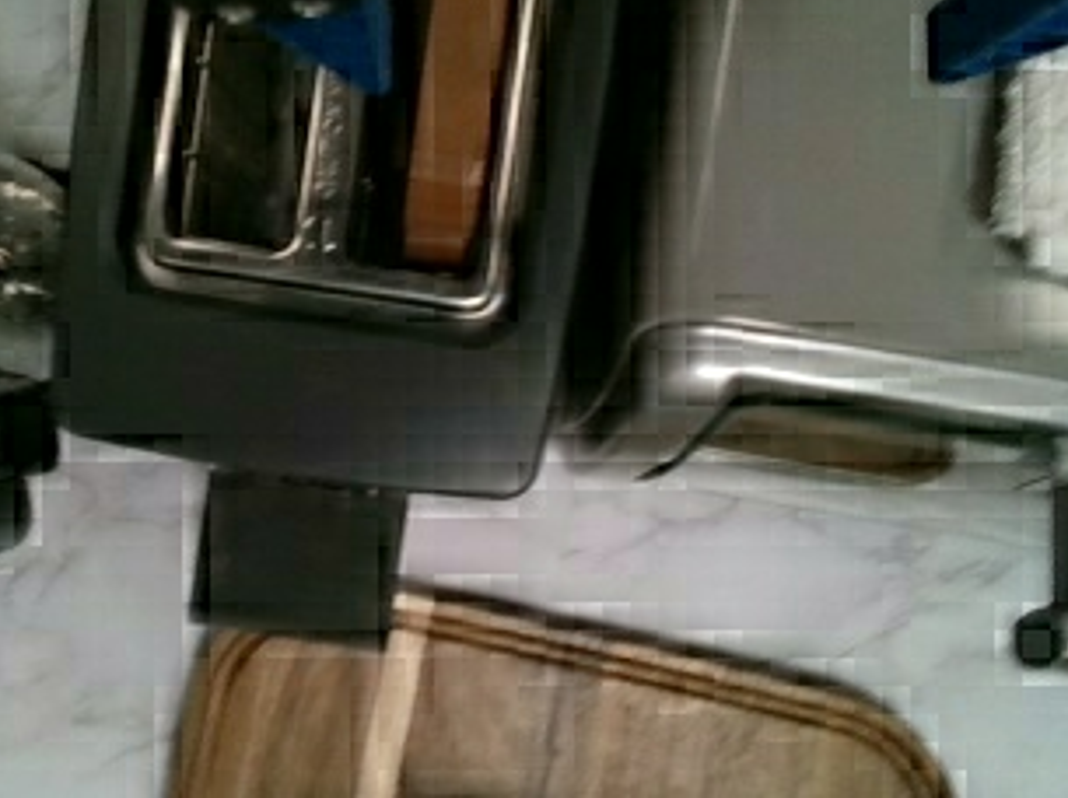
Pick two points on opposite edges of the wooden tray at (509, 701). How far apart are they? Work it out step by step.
True span ≈ 26.6 cm
Edge pixels: (194, 694), (856, 694)
Span in pixels = 856 − 194 = 662 px
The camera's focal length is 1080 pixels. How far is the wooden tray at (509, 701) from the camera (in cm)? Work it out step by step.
Distance = focal length × true span ÷ span in pixels = 1080 × 26.6 ÷ 662 = 43.4 cm
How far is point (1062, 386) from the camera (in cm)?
24.2
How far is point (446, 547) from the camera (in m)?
0.454
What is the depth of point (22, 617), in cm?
45.9
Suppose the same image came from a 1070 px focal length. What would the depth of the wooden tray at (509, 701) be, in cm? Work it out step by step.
Distance = focal length × true span ÷ span in pixels = 1070 × 26.6 ÷ 662 = 43.0 cm
